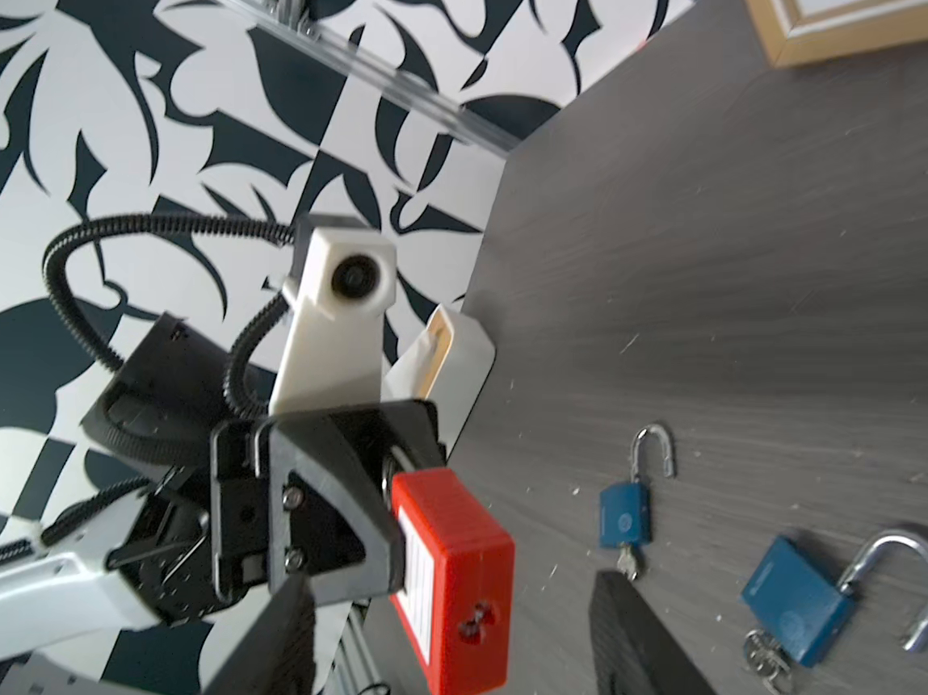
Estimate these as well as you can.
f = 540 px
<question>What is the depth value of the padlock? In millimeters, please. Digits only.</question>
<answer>349</answer>
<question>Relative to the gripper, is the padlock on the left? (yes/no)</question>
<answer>no</answer>
